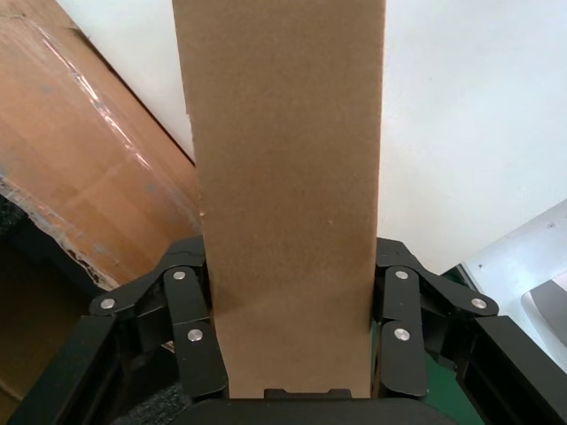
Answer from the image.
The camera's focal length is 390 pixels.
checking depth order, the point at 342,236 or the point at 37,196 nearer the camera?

Going with the point at 342,236.

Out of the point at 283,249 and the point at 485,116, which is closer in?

Going with the point at 283,249.

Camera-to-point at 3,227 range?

It's about 11.8 in away.

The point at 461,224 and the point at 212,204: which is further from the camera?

The point at 461,224 is further away.

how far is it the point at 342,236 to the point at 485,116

About 12.4 in apart.

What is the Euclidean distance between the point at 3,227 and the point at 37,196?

Estimated: 7.6 in.

